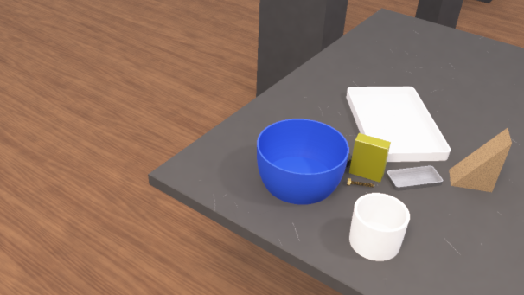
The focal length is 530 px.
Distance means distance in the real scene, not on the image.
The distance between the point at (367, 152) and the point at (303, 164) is 13.2 cm.
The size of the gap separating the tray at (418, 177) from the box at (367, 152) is 0.5 cm.
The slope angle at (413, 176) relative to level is 0°.
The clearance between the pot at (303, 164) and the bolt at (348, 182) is 1.7 cm.
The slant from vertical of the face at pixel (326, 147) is 10°.
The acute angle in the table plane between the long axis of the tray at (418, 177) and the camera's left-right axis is 13°.
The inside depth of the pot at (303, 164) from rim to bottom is 8.3 cm.
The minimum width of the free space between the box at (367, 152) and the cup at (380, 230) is 11.5 cm.
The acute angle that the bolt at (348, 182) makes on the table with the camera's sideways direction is 10°.
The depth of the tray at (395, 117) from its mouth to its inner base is 1.9 cm.
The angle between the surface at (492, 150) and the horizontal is 57°.
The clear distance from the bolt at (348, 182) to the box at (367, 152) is 1.8 cm.
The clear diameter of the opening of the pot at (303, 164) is 16.6 cm.
